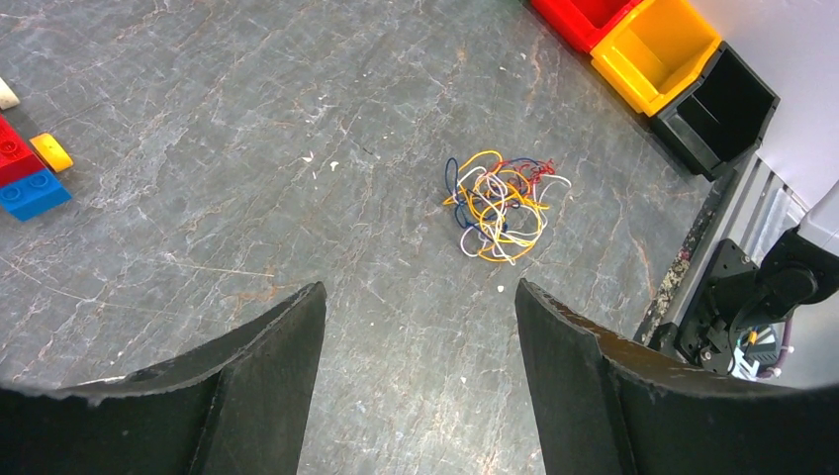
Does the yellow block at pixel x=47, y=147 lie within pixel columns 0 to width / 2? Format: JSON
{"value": "yes"}

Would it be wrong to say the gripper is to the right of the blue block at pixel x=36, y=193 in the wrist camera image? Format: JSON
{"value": "no"}

